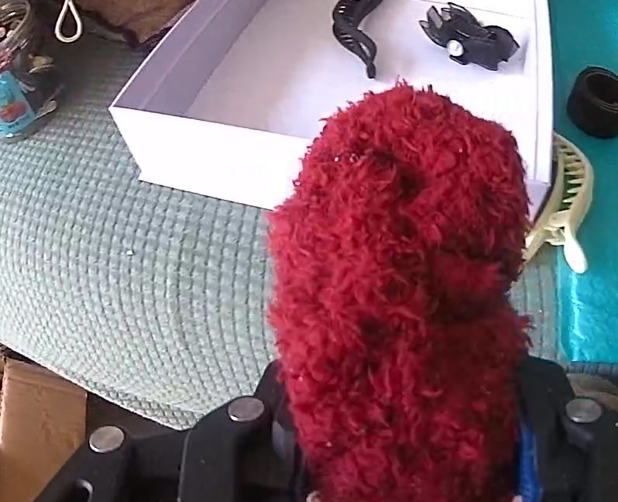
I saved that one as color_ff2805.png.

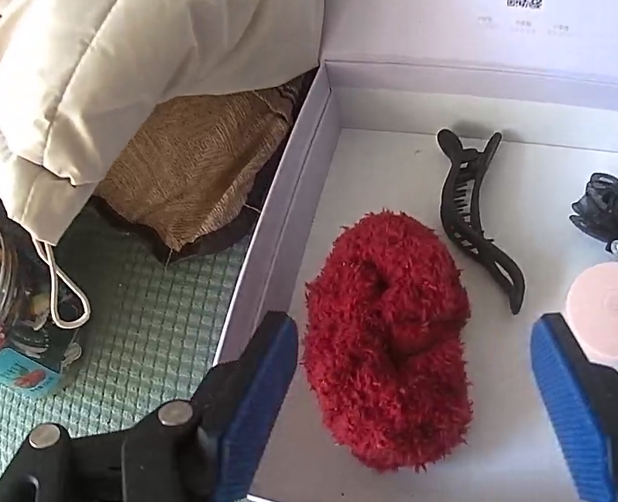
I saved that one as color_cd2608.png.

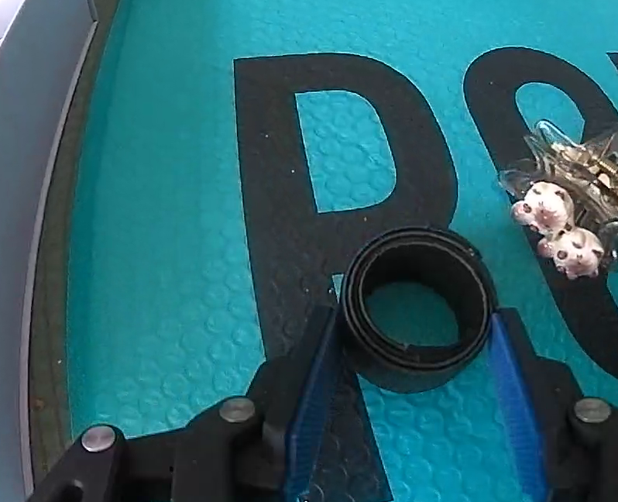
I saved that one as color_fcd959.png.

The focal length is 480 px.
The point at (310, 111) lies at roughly 18.3 cm from the camera.
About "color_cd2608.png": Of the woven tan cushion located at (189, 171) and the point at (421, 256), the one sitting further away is the woven tan cushion located at (189, 171).
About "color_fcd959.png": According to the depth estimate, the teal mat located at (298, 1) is 21.7 cm from the camera.
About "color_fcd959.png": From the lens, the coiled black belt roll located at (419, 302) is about 14.5 cm away.
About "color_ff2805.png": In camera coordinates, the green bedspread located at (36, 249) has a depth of 27.9 cm.
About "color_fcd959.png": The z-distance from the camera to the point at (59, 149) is 17.6 cm.
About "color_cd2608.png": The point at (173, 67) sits 17.3 cm from the camera.
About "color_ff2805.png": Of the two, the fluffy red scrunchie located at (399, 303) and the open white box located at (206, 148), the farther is the open white box.
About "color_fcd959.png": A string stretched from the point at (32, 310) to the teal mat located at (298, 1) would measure 18.5 cm.
